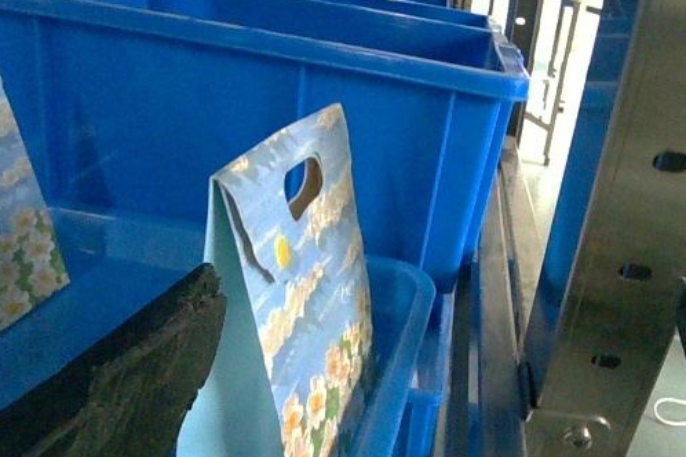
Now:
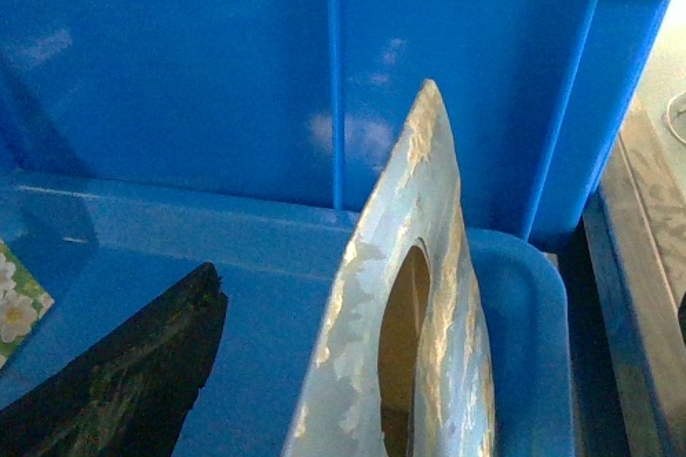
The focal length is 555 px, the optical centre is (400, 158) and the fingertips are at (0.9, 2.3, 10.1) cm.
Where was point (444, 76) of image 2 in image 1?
[370, 147]
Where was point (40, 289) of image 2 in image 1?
[64, 269]
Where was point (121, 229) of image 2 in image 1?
[126, 244]
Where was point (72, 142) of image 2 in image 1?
[109, 178]
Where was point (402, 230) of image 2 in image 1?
[306, 145]
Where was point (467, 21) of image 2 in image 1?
[384, 109]
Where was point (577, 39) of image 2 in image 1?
[445, 123]
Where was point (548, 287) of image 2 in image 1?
[424, 286]
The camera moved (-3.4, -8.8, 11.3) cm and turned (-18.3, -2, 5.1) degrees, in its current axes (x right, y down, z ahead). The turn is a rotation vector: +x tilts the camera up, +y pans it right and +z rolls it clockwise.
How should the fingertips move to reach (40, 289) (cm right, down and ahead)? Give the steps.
Same point in image 1: (64, 269)
Lens distortion: small
With the camera's turn undone = (64, 269) rotated by (18.3, 2, -5.1) degrees = (99, 117)
Shift in y = 117 - 289 = -172 px
Pixels from centre = 117 - 158 = -41 px
Depth = (focal length * move down - pixels from centre * move ahead) / shift = (555 * (-8.8) - (-41) * 11.3) / (-172) = (-4884 - (-463.3)) / (-172) = -4420.7 / (-172) = 25.7 cm
Right of the camera = (x - centre x) * depth / focal length = (40 - 400) * 25.7 / 555 = -16.7 cm
Down from the camera = (y - centre y) * depth / focal length = (289 - 158) * 25.7 / 555 = 6.1 cm
Offset = (right, down, depth) - fingertips = (-16.7, 6.1, 25.7) - (0.9, 2.3, 10.1) = (-17.6, 3.8, 15.6) cm
Between the fingers? no
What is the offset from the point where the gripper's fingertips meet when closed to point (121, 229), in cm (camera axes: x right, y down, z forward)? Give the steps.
Same point in image 1: (126, 244)
Lens distortion: small
With the camera's turn undone = (126, 244) rotated by (18.3, 2, -5.1) degrees = (152, 88)
Shift in y = 88 - 229 = -141 px
Pixels from centre = 88 - 158 = -70 px
Depth = (focal length * move down - pixels from centre * move ahead) / shift = (555 * (-8.8) - (-70) * 11.3) / (-141) = (-4884 - (-791)) / (-141) = -4093 / (-141) = 29.0 cm
Right of the camera = (x - centre x) * depth / focal length = (121 - 400) * 29.0 / 555 = -14.6 cm
Down from the camera = (y - centre y) * depth / focal length = (229 - 158) * 29.0 / 555 = 3.7 cm
Offset = (right, down, depth) - fingertips = (-14.6, 3.7, 29.0) - (0.9, 2.3, 10.1) = (-15.5, 1.4, 18.9) cm
Between the fingers? no
